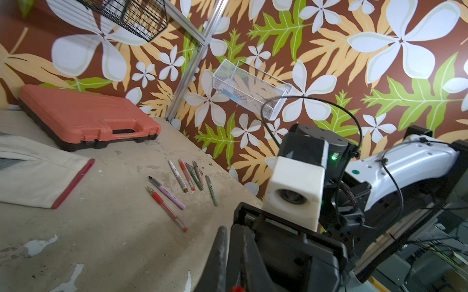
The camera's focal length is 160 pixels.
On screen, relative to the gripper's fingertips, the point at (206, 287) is lower.
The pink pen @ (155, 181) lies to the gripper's left.
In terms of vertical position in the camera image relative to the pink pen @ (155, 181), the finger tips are further down.
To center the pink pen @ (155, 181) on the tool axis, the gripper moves 19.8cm to the left and 18.1cm down.
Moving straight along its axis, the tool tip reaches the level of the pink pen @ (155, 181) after 27.0cm.
